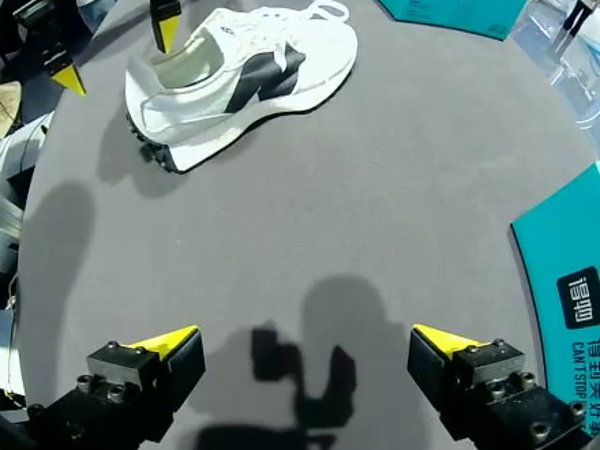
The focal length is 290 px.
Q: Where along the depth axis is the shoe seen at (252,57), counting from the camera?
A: around 23.4 cm
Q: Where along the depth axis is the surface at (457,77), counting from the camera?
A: around 36.0 cm
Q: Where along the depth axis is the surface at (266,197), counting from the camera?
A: around 27.5 cm
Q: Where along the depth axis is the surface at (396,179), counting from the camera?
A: around 28.6 cm
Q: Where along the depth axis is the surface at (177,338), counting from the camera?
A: around 9.1 cm
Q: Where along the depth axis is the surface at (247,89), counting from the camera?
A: around 24.8 cm
